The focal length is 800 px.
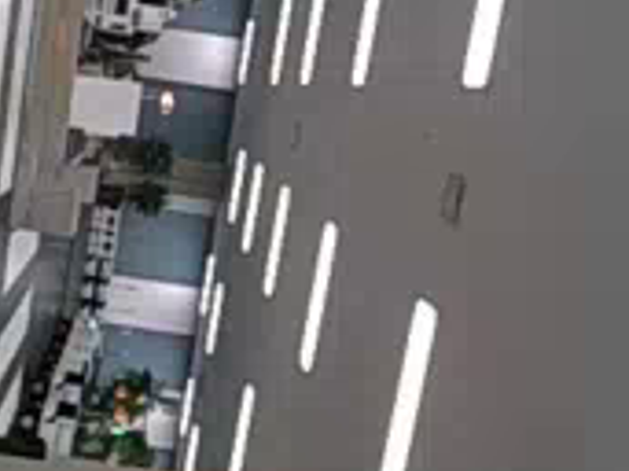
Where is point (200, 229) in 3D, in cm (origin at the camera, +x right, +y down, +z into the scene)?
(-207.8, -9.8, 1435.4)

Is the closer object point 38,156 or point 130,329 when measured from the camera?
point 38,156

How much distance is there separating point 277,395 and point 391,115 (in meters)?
3.236

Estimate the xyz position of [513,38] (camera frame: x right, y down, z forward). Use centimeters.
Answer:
(90.3, -93.5, 402.5)

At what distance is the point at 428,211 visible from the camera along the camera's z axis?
478.4cm

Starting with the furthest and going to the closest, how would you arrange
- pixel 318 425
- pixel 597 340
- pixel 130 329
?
pixel 130 329 → pixel 318 425 → pixel 597 340

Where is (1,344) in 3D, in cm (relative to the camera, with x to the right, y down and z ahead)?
(-276.3, 98.3, 674.7)

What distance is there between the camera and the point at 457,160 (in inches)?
175.58

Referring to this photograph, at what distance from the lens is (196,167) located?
14318mm

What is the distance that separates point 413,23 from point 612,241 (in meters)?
2.932

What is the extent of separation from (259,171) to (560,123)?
7.671 metres

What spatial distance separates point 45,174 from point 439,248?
148.79 inches

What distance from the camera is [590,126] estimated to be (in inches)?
128.54

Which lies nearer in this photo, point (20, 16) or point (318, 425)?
point (20, 16)

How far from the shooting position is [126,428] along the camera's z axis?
36.383 feet

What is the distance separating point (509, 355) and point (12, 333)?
17.183ft

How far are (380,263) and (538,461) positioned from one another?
2.347 metres

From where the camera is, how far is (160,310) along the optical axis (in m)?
14.555

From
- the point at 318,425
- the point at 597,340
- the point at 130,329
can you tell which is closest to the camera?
the point at 597,340

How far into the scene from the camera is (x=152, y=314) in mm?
14547

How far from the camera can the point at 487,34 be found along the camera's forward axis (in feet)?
14.021

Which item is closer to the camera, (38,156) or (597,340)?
(597,340)

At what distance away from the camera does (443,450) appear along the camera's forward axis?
4.077 m
